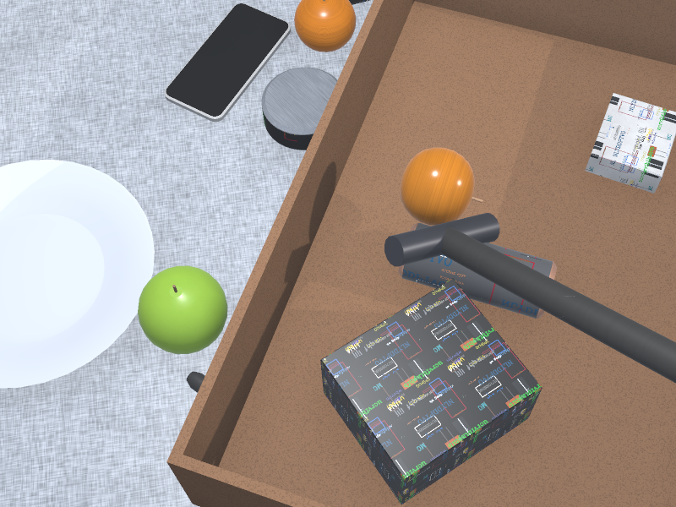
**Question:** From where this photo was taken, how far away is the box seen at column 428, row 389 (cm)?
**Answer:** The box seen at column 428, row 389 sits about 75.2 centimeters away.

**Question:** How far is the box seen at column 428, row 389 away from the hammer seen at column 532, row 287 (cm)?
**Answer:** Just about 11.4 centimeters.

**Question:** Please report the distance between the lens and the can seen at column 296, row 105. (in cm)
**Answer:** About 94.6 centimeters.

